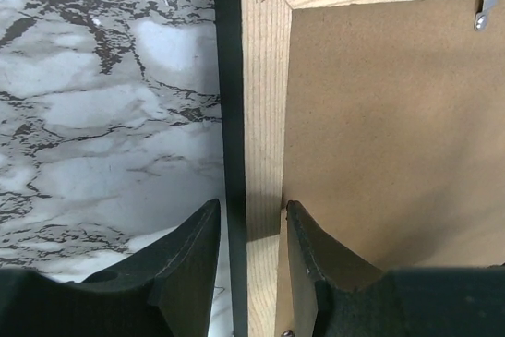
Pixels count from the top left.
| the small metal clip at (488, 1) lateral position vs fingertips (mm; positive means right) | +100 |
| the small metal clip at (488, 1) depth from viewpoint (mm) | 151 |
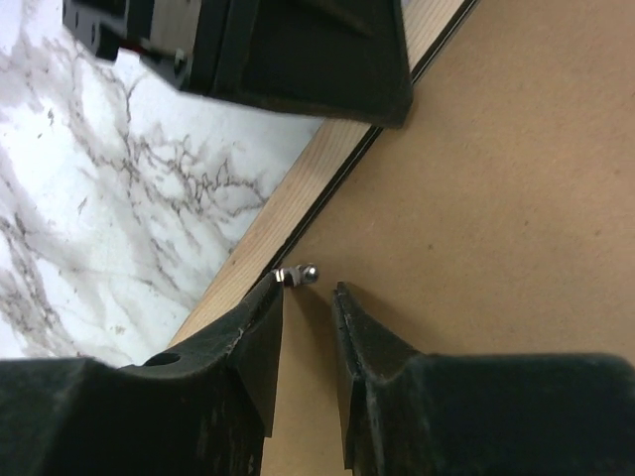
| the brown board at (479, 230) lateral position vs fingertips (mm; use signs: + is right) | +62 |
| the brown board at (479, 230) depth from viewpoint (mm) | 136 |
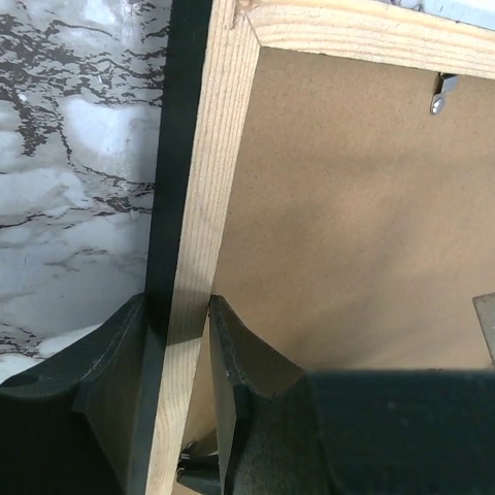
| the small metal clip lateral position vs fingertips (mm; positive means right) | +107 |
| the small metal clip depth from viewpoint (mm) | 158 |
